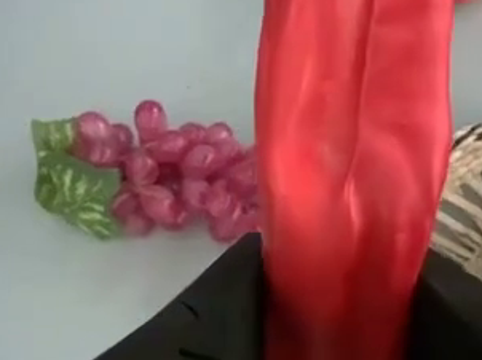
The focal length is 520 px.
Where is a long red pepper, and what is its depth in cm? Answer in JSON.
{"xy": [355, 121], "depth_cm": 7.8}
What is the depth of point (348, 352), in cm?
8.3
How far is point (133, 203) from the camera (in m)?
0.26
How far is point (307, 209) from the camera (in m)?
0.08
